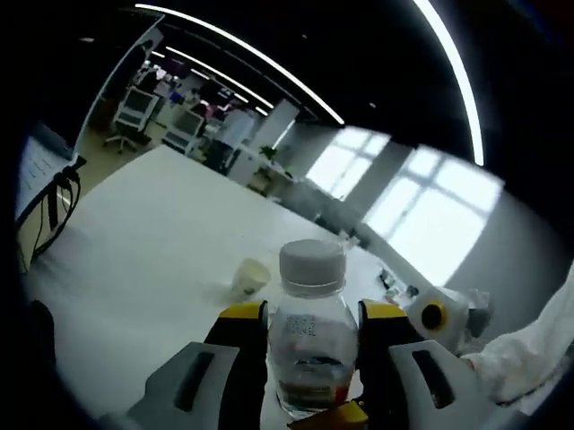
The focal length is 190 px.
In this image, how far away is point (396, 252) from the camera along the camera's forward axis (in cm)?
249.4

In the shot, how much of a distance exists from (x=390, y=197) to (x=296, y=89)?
4070mm

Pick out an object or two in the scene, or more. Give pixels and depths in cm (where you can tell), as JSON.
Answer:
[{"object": "paper cup", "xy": [249, 276], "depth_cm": 33.9}, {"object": "white cap", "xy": [312, 262], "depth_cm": 8.2}, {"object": "black cable", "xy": [68, 223]}, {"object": "white table", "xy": [134, 233]}]

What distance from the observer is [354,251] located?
5.113 feet

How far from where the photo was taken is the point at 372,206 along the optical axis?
3131mm

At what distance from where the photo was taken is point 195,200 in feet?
1.96

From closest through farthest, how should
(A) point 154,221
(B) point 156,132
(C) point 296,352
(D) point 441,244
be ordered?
(C) point 296,352, (A) point 154,221, (D) point 441,244, (B) point 156,132

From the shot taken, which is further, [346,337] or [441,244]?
[441,244]

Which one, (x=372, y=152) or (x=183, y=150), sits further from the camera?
(x=372, y=152)

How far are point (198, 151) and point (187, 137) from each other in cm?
63.1

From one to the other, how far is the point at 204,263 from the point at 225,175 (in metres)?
2.97

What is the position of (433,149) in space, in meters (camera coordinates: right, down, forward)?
(2.173, -1.221, 2.528)

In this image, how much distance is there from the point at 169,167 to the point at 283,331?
84.1 cm

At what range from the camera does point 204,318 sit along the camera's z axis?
269 mm

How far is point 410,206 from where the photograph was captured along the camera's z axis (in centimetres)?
259.1

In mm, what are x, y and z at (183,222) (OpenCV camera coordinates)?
(-338, 4, 449)

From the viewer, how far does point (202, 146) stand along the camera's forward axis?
2607 millimetres

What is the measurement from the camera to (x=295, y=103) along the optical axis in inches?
204.84
